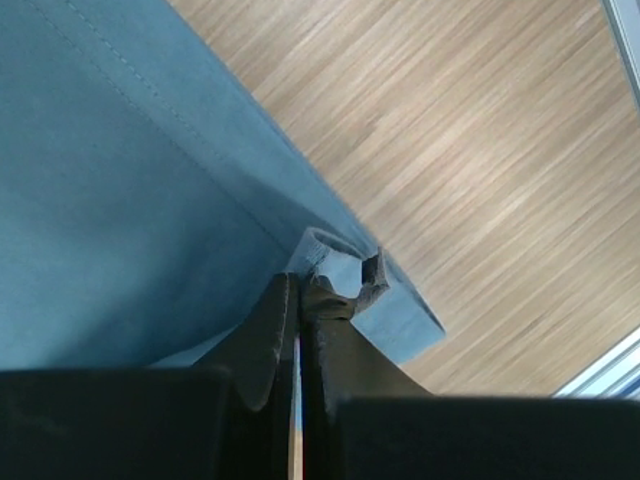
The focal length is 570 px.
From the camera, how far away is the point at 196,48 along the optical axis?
14.1 centimetres

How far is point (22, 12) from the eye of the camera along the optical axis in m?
0.121

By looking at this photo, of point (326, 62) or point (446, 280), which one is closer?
point (326, 62)

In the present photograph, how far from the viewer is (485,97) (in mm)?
189

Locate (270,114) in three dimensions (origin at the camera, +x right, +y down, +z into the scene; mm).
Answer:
(-14, -36, 163)

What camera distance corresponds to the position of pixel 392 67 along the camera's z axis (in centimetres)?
16.8

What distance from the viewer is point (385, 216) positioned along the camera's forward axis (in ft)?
0.672

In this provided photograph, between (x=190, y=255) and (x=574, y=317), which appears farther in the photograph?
(x=574, y=317)

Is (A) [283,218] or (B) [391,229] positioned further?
(B) [391,229]

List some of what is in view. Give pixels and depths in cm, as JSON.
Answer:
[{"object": "hem", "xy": [157, 91], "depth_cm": 14.3}]

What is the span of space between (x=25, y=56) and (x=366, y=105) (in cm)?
9.5

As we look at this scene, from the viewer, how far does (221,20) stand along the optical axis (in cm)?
14.1

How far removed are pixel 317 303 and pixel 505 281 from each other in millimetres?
161

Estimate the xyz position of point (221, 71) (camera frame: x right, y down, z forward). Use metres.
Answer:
(-0.026, -0.044, 0.147)

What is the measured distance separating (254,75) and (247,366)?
0.094 metres

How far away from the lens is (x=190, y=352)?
7.92 inches

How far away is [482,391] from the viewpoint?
31.2cm

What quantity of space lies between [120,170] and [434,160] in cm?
10.5
